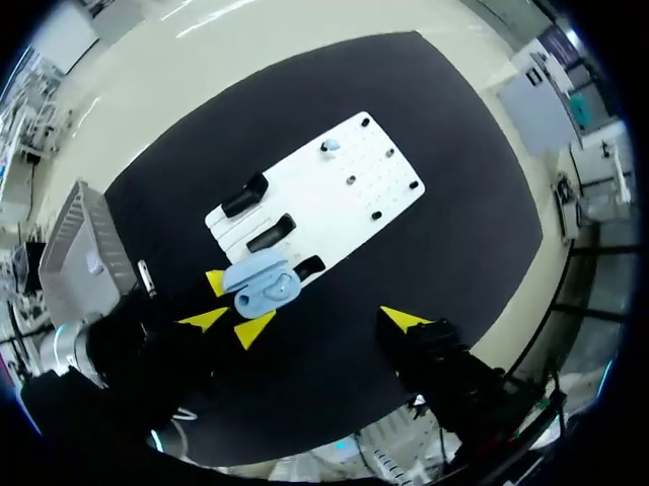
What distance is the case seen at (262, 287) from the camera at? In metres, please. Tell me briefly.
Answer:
Along the camera's viewing axis, the case seen at (262, 287) is 0.140 m out.
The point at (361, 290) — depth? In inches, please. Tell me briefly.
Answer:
The point at (361, 290) has a depth from the camera of 11.3 in.
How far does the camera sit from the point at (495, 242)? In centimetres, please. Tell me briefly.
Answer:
The depth of the point at (495, 242) is 30.7 cm.
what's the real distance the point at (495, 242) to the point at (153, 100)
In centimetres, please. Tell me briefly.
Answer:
Going straight from the point at (495, 242) to the point at (153, 100) covers 74.1 cm.
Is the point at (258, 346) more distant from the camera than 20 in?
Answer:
No
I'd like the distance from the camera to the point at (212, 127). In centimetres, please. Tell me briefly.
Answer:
The range from the camera to the point at (212, 127) is 28.4 cm.
